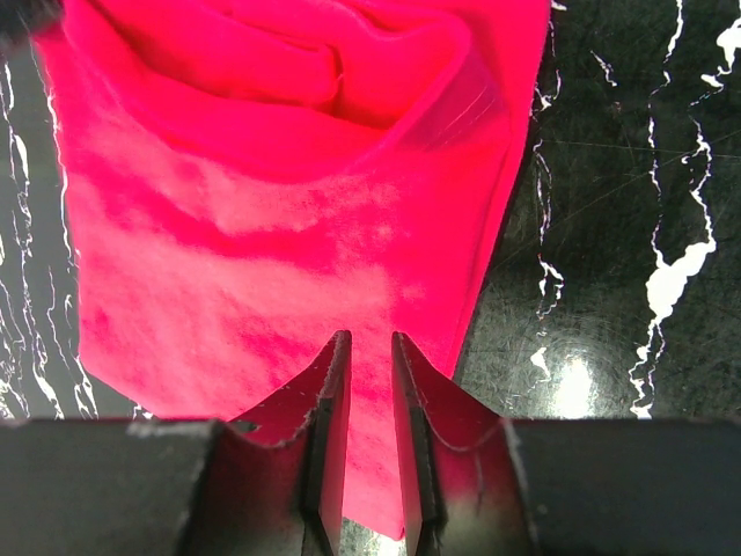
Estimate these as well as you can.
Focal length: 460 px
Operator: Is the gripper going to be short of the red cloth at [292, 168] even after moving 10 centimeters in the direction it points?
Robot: no
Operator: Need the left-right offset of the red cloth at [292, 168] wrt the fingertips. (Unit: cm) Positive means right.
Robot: -3.0
